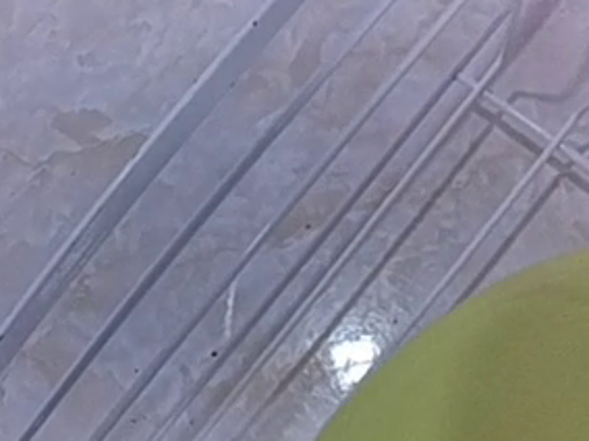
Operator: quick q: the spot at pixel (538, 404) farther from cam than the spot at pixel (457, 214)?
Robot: No
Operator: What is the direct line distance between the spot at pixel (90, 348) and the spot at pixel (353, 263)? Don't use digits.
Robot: Eleven centimetres
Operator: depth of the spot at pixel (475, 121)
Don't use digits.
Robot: Twenty-six centimetres
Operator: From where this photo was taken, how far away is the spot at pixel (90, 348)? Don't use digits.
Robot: Twenty-seven centimetres
